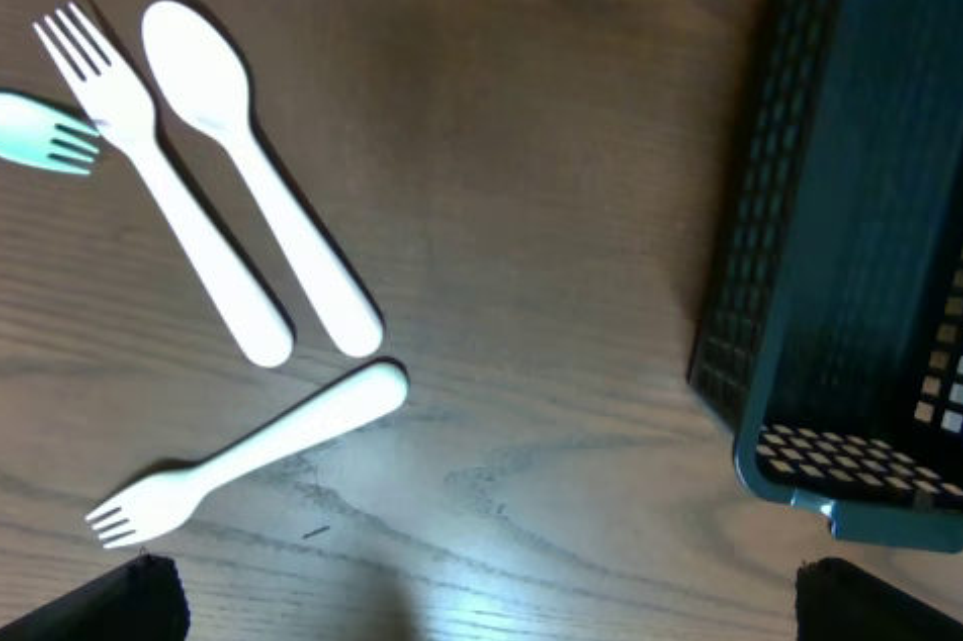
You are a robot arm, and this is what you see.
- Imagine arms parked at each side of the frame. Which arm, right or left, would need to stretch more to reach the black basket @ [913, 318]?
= left
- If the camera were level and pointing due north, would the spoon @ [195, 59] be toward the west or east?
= west
